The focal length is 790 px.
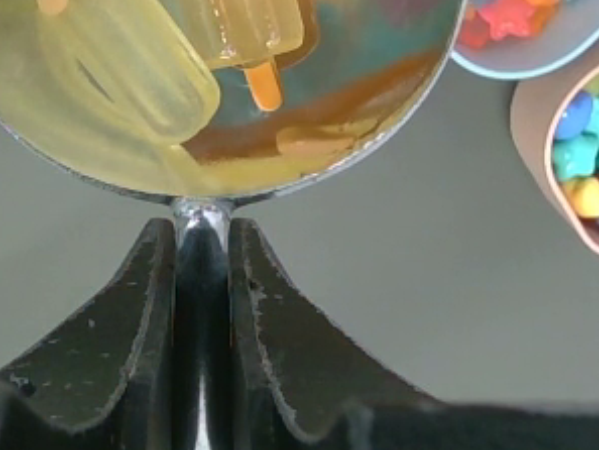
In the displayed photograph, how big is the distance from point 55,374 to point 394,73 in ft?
0.180

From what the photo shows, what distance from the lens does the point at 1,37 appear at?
0.092m

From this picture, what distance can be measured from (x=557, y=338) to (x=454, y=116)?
0.144 m

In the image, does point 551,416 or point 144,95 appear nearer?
point 551,416

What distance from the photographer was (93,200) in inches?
13.19

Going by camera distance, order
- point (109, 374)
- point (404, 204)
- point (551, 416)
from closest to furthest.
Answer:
point (551, 416), point (109, 374), point (404, 204)

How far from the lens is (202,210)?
0.113m

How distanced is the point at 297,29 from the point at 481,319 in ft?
1.087

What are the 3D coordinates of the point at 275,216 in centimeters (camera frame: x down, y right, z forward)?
(-0.4, -1.1, 35.5)

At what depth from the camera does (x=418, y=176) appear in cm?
36.0

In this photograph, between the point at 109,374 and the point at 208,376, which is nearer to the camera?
the point at 109,374

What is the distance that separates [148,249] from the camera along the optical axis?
12.9cm

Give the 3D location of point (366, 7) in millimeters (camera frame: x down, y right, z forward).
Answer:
(-28, 8, 98)

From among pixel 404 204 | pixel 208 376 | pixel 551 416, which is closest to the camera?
pixel 551 416

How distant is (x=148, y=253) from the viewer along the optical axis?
0.418 feet

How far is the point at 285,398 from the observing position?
7.9 cm

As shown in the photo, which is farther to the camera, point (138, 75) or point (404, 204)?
point (404, 204)

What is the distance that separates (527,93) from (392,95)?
24.3 cm

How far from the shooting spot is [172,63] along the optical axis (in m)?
0.096

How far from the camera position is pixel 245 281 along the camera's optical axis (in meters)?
0.118

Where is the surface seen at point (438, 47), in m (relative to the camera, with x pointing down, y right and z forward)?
(-0.023, 0.018, 0.103)

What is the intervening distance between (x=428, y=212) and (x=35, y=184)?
176 mm

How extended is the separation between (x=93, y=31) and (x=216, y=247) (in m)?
0.039
